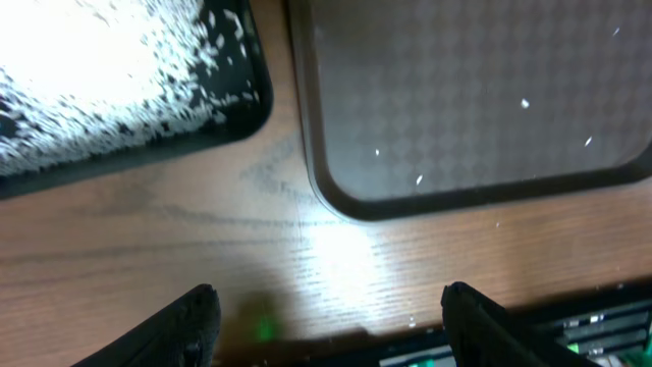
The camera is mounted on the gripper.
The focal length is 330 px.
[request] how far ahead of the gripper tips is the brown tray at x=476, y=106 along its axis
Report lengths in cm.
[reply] 16.5 centimetres
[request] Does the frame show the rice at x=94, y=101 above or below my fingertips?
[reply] above
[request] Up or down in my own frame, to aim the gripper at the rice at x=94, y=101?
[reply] up
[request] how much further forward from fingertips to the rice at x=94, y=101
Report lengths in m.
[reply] 0.131 metres
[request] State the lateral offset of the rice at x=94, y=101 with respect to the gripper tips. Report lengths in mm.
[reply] 143 millimetres to the left
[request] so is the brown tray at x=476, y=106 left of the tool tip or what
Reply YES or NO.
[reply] NO
